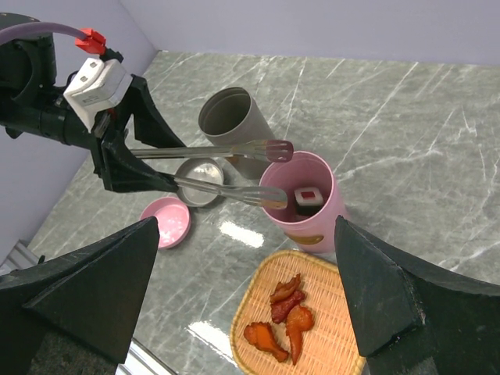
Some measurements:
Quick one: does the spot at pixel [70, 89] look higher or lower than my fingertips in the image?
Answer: Higher.
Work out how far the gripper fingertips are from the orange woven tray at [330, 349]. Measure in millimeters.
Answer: 373 mm.
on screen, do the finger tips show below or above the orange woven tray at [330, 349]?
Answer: Above.
